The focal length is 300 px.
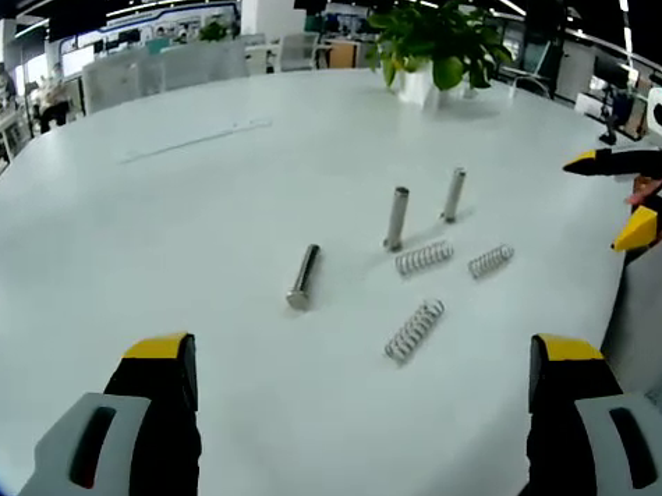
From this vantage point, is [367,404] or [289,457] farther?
[367,404]

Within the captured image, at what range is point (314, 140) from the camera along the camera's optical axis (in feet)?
1.445

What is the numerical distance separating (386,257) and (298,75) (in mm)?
957

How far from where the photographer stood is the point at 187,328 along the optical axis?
0.610ft

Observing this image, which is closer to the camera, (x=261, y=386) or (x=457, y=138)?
(x=261, y=386)

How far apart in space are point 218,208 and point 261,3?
5219 mm

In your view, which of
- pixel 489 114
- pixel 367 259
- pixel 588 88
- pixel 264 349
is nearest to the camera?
pixel 264 349

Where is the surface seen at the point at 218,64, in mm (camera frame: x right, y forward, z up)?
(-440, 888, 663)

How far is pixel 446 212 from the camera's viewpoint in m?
0.282

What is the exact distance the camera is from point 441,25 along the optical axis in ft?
1.560

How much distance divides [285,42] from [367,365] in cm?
317.7

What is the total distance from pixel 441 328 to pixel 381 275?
64 mm

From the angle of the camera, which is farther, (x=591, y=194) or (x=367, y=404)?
(x=591, y=194)

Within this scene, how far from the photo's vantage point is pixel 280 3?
3637 millimetres

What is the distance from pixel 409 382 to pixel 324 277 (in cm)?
10.3

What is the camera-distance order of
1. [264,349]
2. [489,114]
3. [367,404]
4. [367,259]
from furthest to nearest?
[489,114] > [367,259] > [264,349] > [367,404]

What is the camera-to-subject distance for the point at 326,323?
19.6cm

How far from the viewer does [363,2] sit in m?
4.440

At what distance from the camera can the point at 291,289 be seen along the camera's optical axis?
8.60 inches

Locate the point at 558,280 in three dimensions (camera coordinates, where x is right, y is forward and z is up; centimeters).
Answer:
(21.1, 21.7, -3.8)

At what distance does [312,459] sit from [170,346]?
0.322 feet

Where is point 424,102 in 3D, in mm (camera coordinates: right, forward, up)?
(230, 644, 360)

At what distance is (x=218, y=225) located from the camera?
27.3 cm
